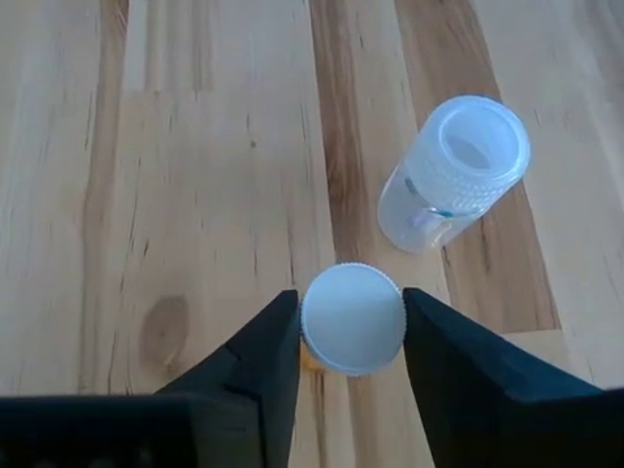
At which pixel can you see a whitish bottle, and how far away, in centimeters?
[453, 174], 11.9 centimeters

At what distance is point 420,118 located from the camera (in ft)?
0.636

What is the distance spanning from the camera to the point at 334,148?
0.185 m

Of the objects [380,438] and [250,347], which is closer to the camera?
[250,347]

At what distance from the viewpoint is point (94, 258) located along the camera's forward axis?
0.162 meters

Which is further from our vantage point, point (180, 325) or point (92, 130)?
point (92, 130)

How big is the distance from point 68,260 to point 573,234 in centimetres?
20.7

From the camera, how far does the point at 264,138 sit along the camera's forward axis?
18.5 centimetres

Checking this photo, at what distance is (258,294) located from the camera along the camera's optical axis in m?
0.161

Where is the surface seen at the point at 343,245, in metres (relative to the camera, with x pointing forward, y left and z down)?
(0.171, -0.013, 0.004)

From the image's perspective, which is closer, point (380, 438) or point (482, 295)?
point (380, 438)

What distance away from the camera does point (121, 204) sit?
170 mm

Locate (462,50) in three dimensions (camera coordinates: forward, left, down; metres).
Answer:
(0.210, -0.075, -0.092)

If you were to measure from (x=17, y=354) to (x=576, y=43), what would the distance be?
0.289 m

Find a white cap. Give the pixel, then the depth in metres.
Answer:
(351,319), 0.100 metres

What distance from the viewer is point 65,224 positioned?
165 millimetres

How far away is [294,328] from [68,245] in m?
0.119

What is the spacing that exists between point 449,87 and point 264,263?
0.123 metres

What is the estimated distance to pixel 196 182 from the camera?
17.5cm
